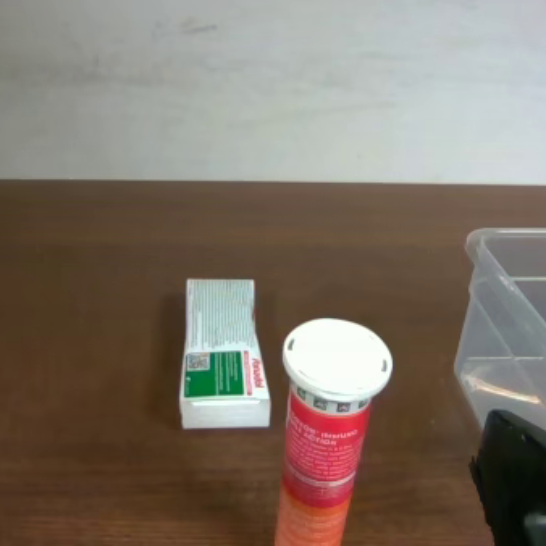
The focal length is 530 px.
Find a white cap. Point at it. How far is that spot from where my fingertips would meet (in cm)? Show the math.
Where the fingertips would meet: pixel (223, 442), depth ≈ 9.5 cm
White cap: pixel (336, 357), depth ≈ 16.2 cm
Ahead = object depth - fingertip depth = 16.2 - 9.5 = 6.7 cm
Right of the fingertips ≈ 3.4 cm
Down from the fingertips ≈ -0.2 cm
Distance = √(ahead² + right² + down²) = √(6.7² + 3.4² + (-0.2)²) = 7.5 cm
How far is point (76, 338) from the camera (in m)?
0.378
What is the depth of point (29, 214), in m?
0.545
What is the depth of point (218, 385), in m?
0.300
